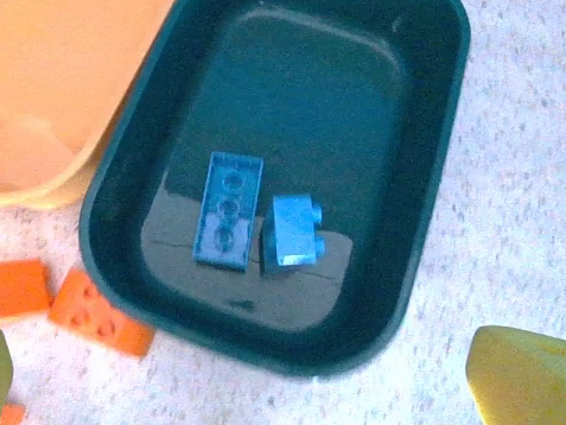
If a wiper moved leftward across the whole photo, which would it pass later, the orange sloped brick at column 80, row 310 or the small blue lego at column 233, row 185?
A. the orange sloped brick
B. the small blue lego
A. the orange sloped brick
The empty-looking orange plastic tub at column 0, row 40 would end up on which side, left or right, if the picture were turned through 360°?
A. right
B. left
B. left
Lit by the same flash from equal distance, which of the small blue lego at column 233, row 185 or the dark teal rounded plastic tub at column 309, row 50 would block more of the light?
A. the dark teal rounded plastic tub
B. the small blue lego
A. the dark teal rounded plastic tub
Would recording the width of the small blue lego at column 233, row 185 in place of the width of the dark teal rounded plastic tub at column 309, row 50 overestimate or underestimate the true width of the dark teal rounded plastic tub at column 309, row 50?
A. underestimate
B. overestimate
A. underestimate
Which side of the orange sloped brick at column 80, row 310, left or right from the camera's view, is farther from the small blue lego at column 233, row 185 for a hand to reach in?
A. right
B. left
B. left
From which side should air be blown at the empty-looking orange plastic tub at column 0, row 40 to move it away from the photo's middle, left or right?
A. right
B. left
A. right
